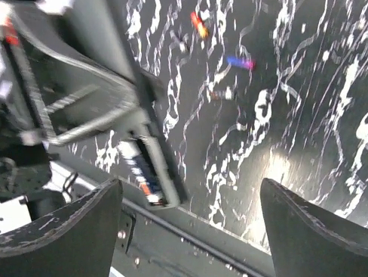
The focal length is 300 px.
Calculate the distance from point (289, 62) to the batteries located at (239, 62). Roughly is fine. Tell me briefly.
I get 7 centimeters.
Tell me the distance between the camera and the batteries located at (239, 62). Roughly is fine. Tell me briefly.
Around 42 centimeters.
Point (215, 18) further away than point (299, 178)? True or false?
True
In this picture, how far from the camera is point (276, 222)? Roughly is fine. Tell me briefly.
Looks like 12 centimeters.
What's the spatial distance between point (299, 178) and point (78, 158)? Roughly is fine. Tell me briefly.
47 centimeters or so.
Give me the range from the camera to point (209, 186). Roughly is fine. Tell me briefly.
About 44 centimeters from the camera.
